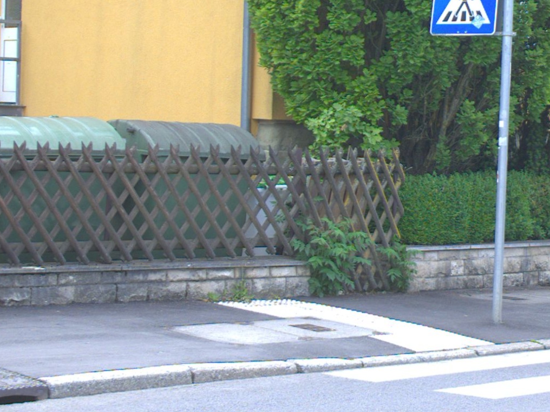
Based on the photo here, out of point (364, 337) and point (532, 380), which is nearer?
point (532, 380)

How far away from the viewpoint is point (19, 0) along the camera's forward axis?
23.2 metres

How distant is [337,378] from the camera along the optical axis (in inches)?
497

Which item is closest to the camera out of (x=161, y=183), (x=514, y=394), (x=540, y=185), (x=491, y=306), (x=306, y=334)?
(x=514, y=394)

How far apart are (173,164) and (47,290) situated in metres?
1.55

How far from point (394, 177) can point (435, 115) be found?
135cm

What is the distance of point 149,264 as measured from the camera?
1491cm

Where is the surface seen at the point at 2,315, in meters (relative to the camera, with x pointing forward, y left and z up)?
(13.64, 1.99, -0.79)

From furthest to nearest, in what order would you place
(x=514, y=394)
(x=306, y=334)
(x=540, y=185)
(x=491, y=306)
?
(x=540, y=185)
(x=491, y=306)
(x=306, y=334)
(x=514, y=394)

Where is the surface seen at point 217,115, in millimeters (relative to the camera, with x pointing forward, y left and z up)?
(19203, 590, 929)

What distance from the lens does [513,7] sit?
14938 mm

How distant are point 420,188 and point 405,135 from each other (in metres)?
0.93

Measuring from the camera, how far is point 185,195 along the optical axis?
15.1 meters

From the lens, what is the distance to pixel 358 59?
16.9 meters

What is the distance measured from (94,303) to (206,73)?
5498mm

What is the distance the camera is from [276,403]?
11.4 metres

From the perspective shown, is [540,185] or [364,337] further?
[540,185]

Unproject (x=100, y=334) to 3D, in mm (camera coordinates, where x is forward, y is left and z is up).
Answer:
(13205, 1235, -902)

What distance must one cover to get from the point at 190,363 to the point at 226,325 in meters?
1.93

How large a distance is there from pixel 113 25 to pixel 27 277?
7.45 metres

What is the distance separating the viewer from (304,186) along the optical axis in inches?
622

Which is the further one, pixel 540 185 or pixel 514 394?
pixel 540 185

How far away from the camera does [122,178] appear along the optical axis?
48.0ft
